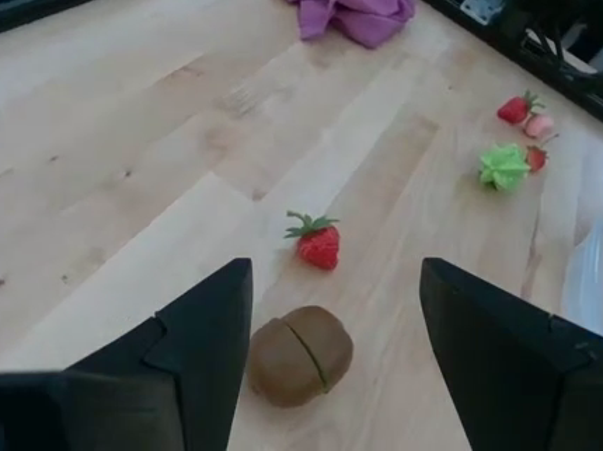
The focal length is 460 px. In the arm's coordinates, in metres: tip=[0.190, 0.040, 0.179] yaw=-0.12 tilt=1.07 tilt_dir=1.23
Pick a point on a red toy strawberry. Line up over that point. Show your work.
Red toy strawberry: pixel (319, 234)
Going straight down, the gripper lands at: (191, 440)
Error right in the image ≈ 0.070 m
Error up in the image ≈ 0.140 m
Image right, in the arm's axes = (cos(yaw), sin(yaw)) = (cos(-0.12), sin(-0.12)) = (0.993, -0.120)
Image up, in the arm's axes = (-sin(yaw), cos(yaw)) = (0.120, 0.993)
Move = error right * image right + error up * image up = 0.070 * (0.993, -0.120) + 0.140 * (0.120, 0.993) = (0.086, 0.131) m
Target = tip + move = (0.190, 0.040) + (0.086, 0.131) = (0.276, 0.171) m
Length of the move = sqrt(0.086^2 + 0.131^2) = 0.157 m
Lined up already (within 0.02 m)? 0.157 >= 0.02, so no
